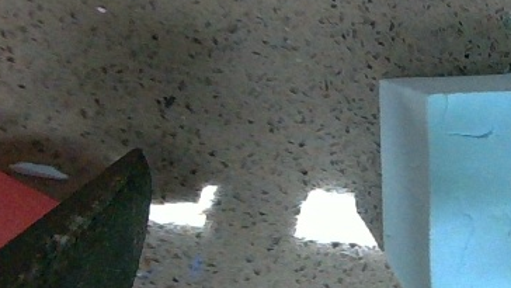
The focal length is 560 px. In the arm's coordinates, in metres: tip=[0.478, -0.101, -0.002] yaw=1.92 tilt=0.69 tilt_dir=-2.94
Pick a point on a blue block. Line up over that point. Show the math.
Blue block: pixel (506, 242)
Where the gripper would land: (323, 166)
Error right in the picture ≈ 0.037 m
Error up in the picture ≈ -0.017 m
Picture right, in the arm's axes = (cos(yaw), sin(yaw)) = (cos(1.92), sin(1.92)) = (-0.342, 0.940)
Picture up, in the arm's axes = (-sin(yaw), cos(yaw)) = (-0.940, -0.342)
Move = error right × picture right + error up × picture up = 0.037 × (-0.342, 0.940) + (-0.017) × (-0.940, -0.342) = (0.003, 0.041) m
Target = tip + move = (0.478, -0.101) + (0.003, 0.041) = (0.481, -0.060) m
Distance to move = √(0.003² + 0.041²) = 0.041 m
Lined up already (within 0.02 m)? 0.041 ≥ 0.02, so no
